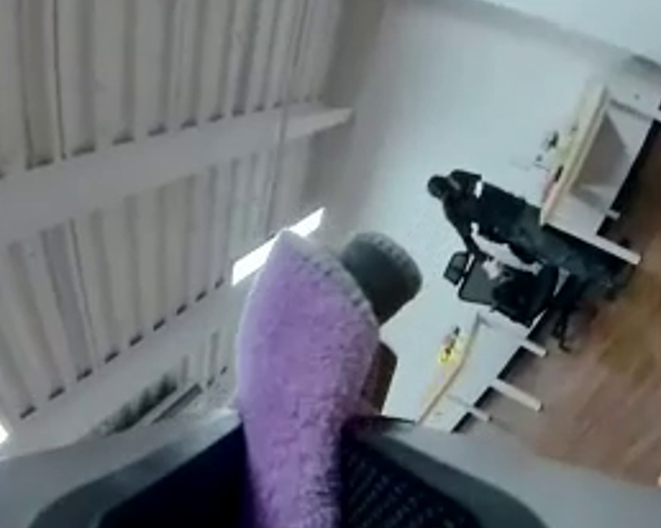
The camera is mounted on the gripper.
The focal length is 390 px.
Q: So how far away from us is the spot at (634, 185) in this picture?
A: The spot at (634, 185) sits about 280 cm away.
Q: So how far away from us is the spot at (411, 8) in this picture?
A: The spot at (411, 8) sits about 295 cm away.
Q: So how far away from us is the spot at (195, 103) in this picture?
A: The spot at (195, 103) sits about 225 cm away.
Q: So how far away from us is the spot at (580, 272) in this picture?
A: The spot at (580, 272) sits about 256 cm away.
Q: So how far away from us is the spot at (85, 75) in this picture?
A: The spot at (85, 75) sits about 150 cm away.
